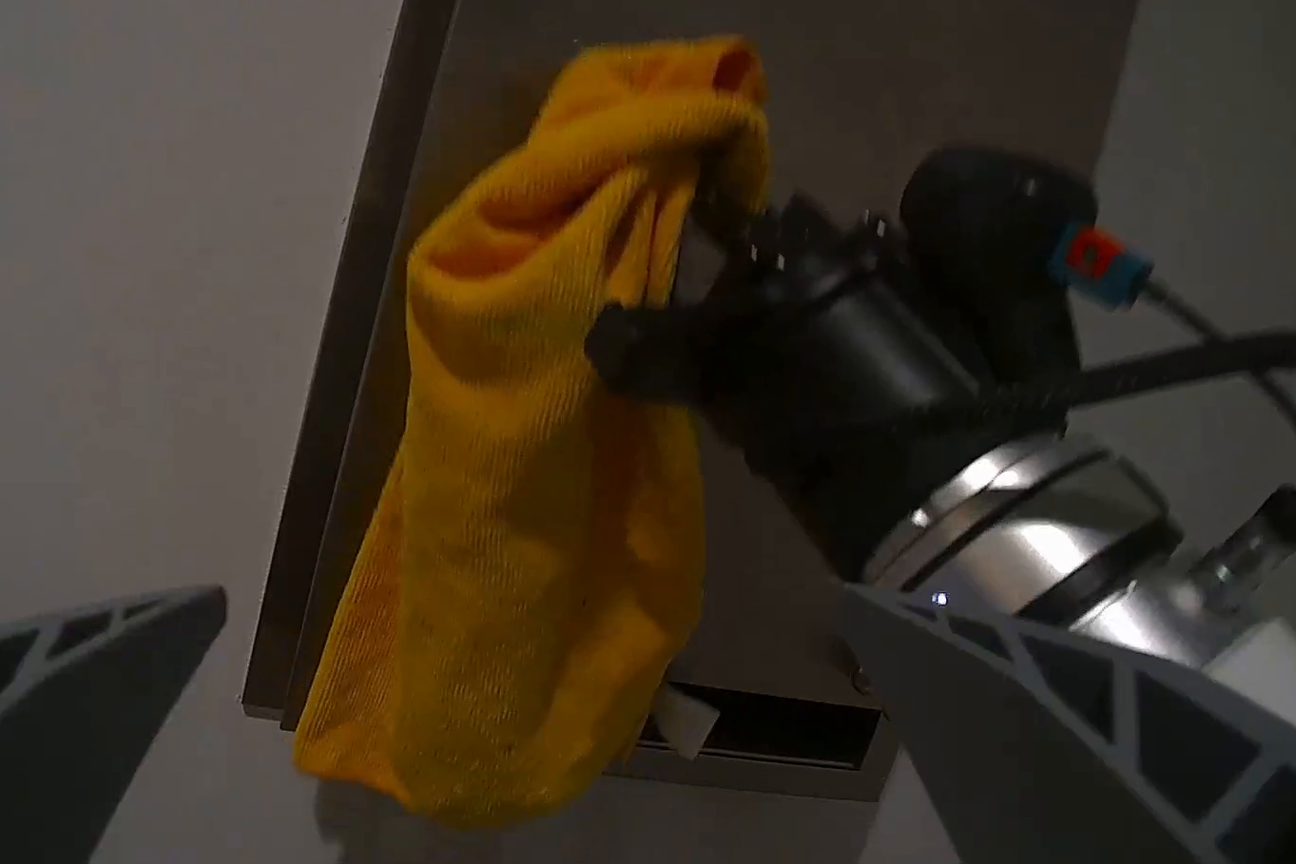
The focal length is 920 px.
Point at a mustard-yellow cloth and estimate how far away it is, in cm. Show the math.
Position in the image: (518, 611)
Edges: (462, 824), (646, 45)
Size in pixels = √((646 − 462)² + (824 − 45)²) = 800 px
Actual size ≈ 27.9 cm
Depth = focal length × actual size ÷ size in pixels = 920 × 27.9 ÷ 800 = 32.1 cm
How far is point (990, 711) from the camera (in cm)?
8.2
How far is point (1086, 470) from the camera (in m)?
0.201
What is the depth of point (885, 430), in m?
0.218
